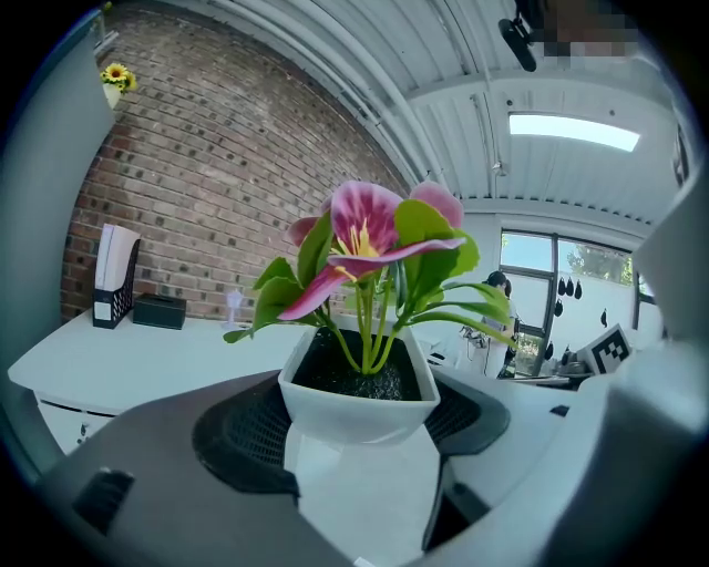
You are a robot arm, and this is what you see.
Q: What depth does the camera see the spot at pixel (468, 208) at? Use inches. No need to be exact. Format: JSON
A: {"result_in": 89}
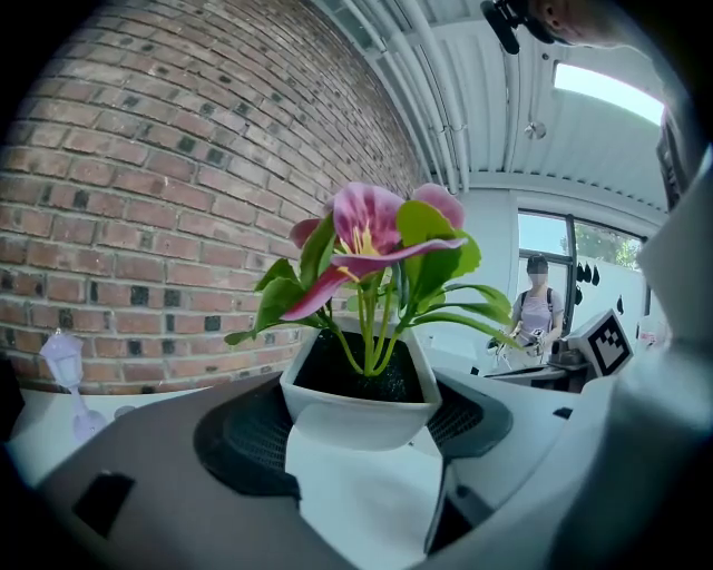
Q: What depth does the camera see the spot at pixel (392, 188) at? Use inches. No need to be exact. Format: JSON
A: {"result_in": 41}
